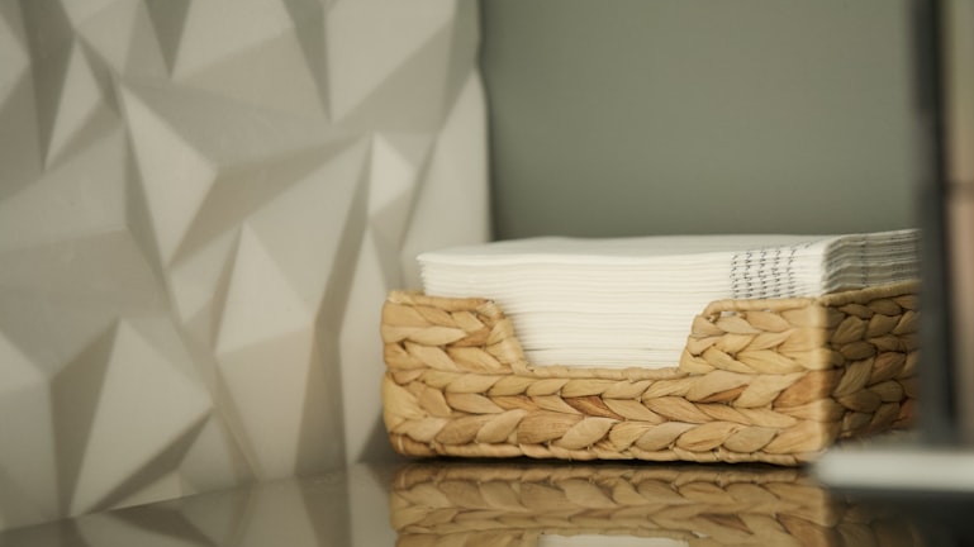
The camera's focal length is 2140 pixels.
Q: Would you say the stack of white napkins lies more than 50 centimetres from where the camera is?
A: Yes.
Q: how far the stack of white napkins @ (650, 284) from pixel (17, 307)
(Unit: cm) No need to be exact. Spell it out.
A: Twenty-five centimetres.
Q: Farther one, pixel (438, 166) or pixel (17, 307)?
A: Pixel (438, 166).
Q: the depth at pixel (685, 34), in cm? No need to be exact. Spell it out.
A: Ninety-nine centimetres.
Q: What is the depth value of pixel (146, 146), in cm? No need to be exact. Spell it out.
A: Eighty-two centimetres.
Q: Between pixel (685, 34) and pixel (438, 166), what's the distance, in cm? No need to be exact. Spell it out.
A: Thirteen centimetres.
